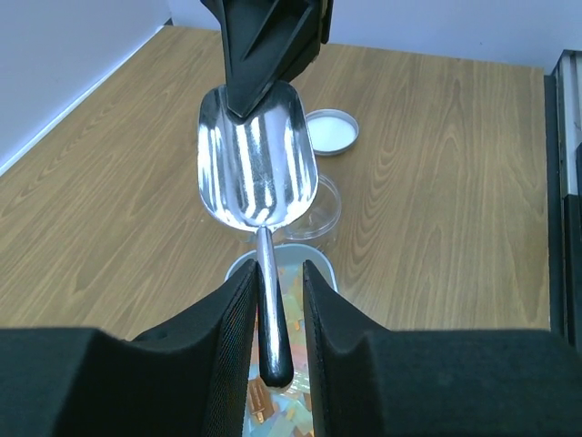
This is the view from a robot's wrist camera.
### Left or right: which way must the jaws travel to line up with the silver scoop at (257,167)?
left

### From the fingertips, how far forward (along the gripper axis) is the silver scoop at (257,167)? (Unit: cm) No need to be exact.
7 cm

